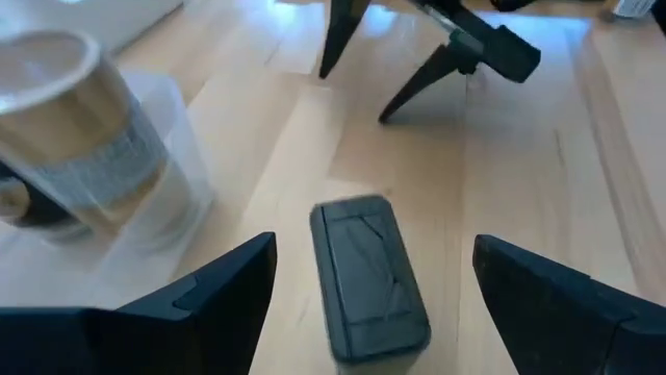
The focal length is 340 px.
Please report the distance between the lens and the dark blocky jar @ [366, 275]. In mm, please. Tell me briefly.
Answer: I'd say 107 mm.
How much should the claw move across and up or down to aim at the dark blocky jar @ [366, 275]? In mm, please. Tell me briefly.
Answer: Jog 0 mm left and 6 mm down.
